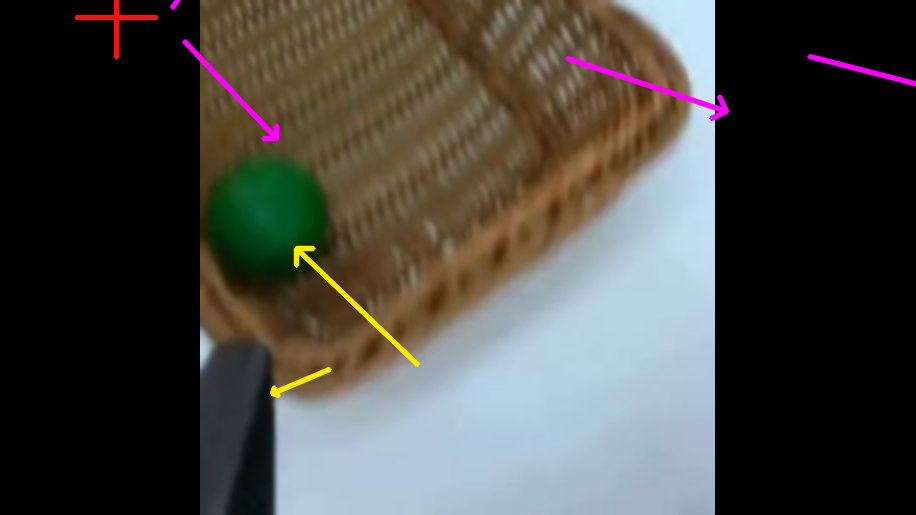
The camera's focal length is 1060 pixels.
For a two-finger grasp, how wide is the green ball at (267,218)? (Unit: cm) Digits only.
5

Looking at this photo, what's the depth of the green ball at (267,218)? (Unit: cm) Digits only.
46

